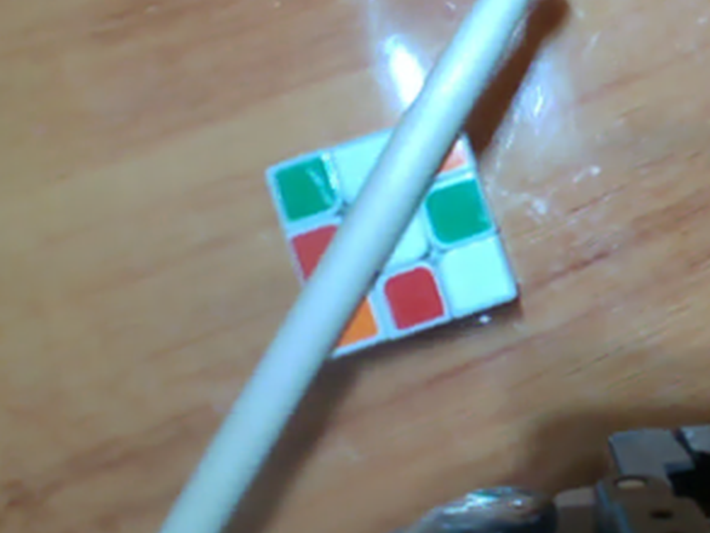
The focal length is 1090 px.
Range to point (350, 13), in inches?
13.8
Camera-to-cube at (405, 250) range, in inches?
11.6
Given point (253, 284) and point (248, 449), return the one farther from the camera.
point (253, 284)
